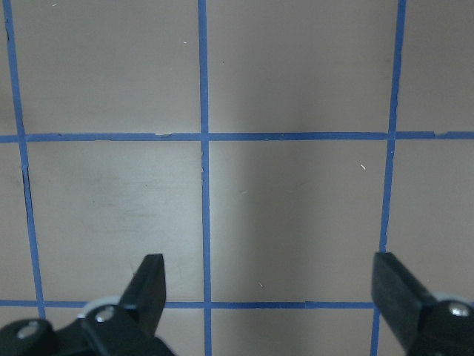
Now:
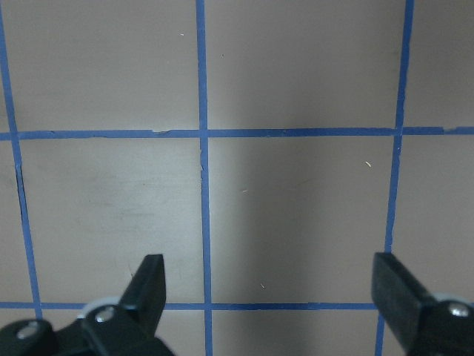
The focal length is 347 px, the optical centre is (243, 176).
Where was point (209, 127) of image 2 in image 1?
[210, 131]
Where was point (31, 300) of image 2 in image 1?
[34, 298]
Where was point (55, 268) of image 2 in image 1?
[59, 267]
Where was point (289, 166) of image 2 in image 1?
[286, 168]
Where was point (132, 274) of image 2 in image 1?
[133, 273]
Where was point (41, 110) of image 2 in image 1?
[48, 114]
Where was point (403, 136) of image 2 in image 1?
[396, 140]
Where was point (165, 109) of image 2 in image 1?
[168, 113]
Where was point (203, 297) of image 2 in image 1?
[202, 296]
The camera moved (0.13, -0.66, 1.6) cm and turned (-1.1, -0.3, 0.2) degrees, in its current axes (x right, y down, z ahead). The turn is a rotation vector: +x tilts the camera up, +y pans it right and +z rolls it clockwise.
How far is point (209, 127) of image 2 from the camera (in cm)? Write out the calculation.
Same point in image 1: (210, 131)
Lens distortion: small
Without the rotation = (210, 131) rotated by (1.1, 0.3, -0.2) degrees = (212, 124)
Parallax in x = 212 − 209 = 3 px, too small to triangulate
Depth ≈ 42.6 cm
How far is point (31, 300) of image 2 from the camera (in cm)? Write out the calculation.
Same point in image 1: (34, 298)
Lens distortion: small
Without the rotation = (34, 298) rotated by (1.1, 0.3, -0.2) degrees = (38, 291)
Parallax in y = 291 − 300 = -9 px, too small to triangulate
Depth ≈ 48.0 cm
